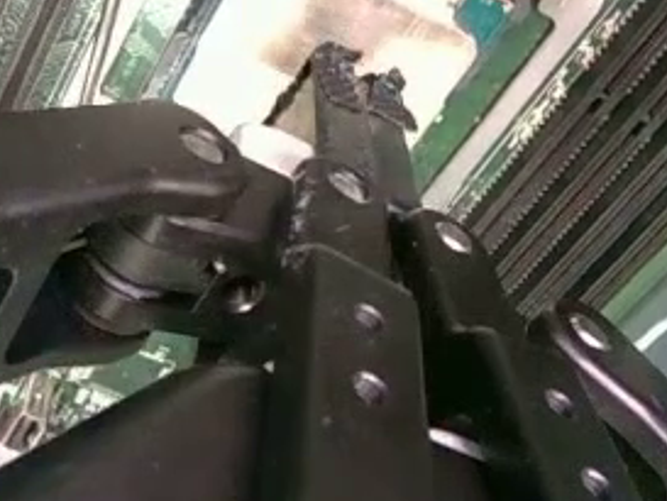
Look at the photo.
Looking at this photo, what's the depth of the surface at 284,248? Roughly 10.7 cm.
Looking at this photo, what's the depth of the surface at 506,446? Roughly 9.1 cm.
Looking at this photo, what's the depth of the surface at 519,375? Roughly 9.9 cm.
Looking at this photo, what's the depth of the surface at 548,15? Roughly 16.9 cm.
Looking at this photo, what's the depth of the surface at 656,304? Roughly 21.2 cm.
Looking at this photo, what's the depth of the surface at 152,211? Roughly 10.2 cm.
What's the depth of the surface at 348,113 in this frame? Roughly 14.4 cm.
